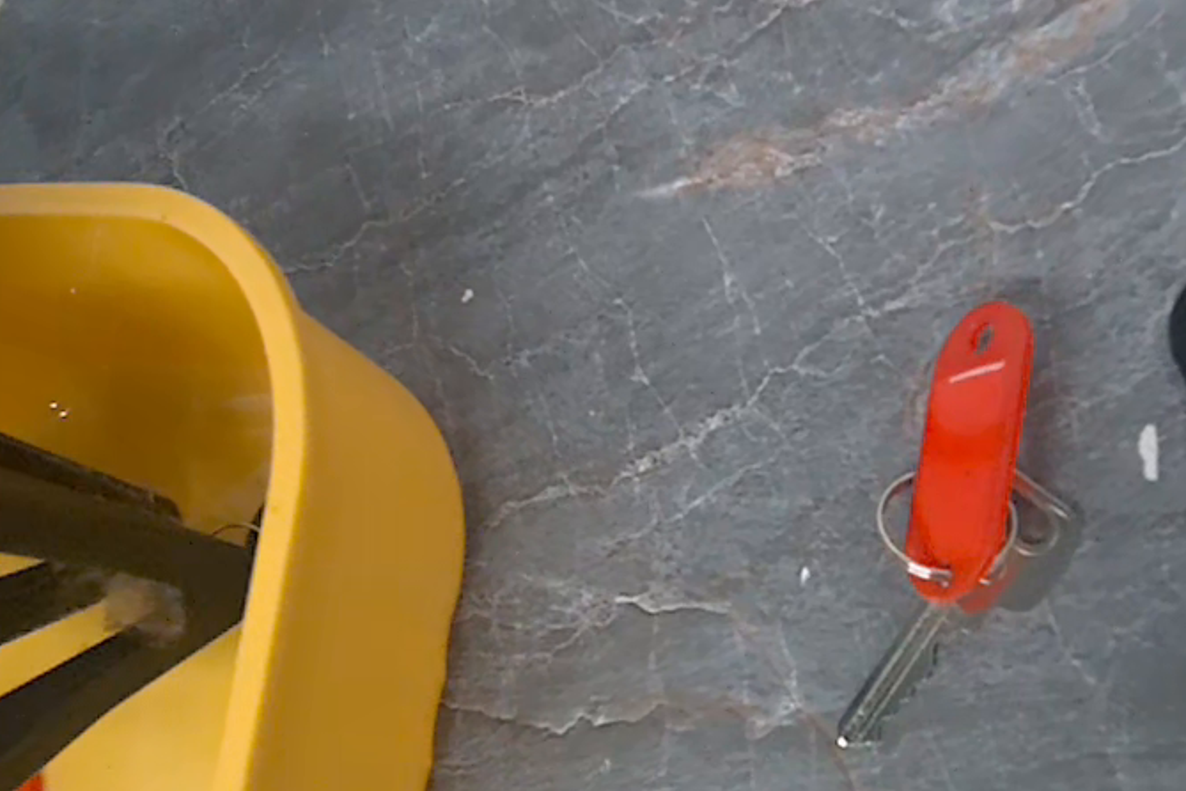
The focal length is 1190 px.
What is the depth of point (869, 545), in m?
0.213
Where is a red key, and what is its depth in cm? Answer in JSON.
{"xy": [967, 465], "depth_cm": 19.7}
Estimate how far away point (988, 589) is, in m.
0.204
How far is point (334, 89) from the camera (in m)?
0.282
